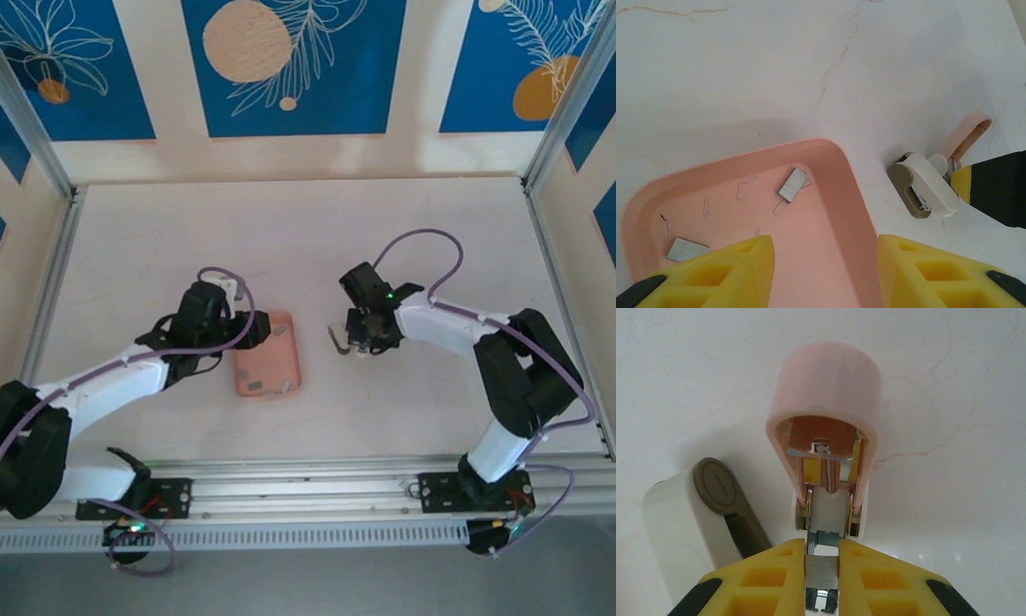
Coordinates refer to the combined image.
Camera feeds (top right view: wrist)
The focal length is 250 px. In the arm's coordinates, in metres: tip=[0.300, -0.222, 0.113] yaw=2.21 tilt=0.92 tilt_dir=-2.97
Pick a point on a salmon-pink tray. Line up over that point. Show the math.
Salmon-pink tray: at (842, 183)
Going straight down, the gripper lands at: (755, 246)
Offset right in the picture ≈ 0.051 m
Offset up in the picture ≈ 0.043 m
Picture right, in the arm's axes = (cos(yaw), sin(yaw)) = (cos(2.21), sin(2.21)) = (-0.597, 0.803)
Picture up, in the arm's axes = (-sin(yaw), cos(yaw)) = (-0.803, -0.597)
Move = offset right · picture right + offset up · picture up = 0.051 · (-0.597, 0.803) + 0.043 · (-0.803, -0.597) = (-0.065, 0.015) m
New position = tip + move = (0.300, -0.222) + (-0.065, 0.015) = (0.235, -0.207) m
Distance to move = √((-0.065)² + 0.015²) = 0.067 m
Lined up to begin with (within 0.02 m)? 0.067 ≥ 0.02, so no
